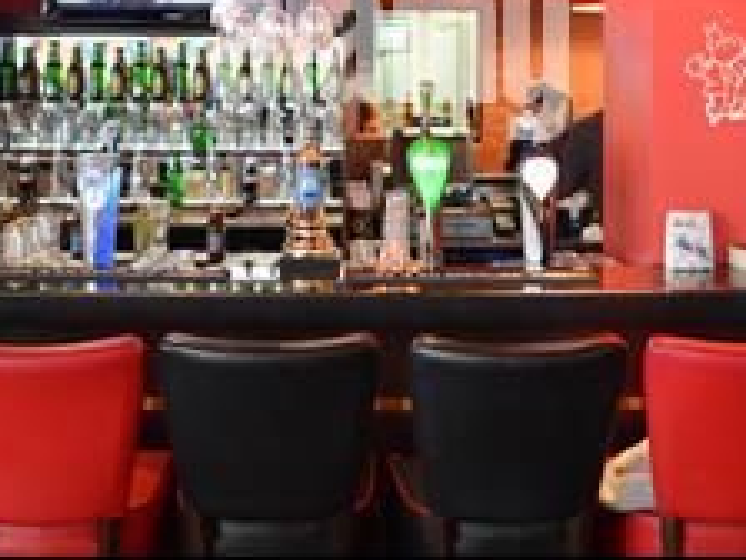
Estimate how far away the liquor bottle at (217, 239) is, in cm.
427.0
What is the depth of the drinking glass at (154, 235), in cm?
425.6
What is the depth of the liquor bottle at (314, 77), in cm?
684.0
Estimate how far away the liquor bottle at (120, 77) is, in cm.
686.7
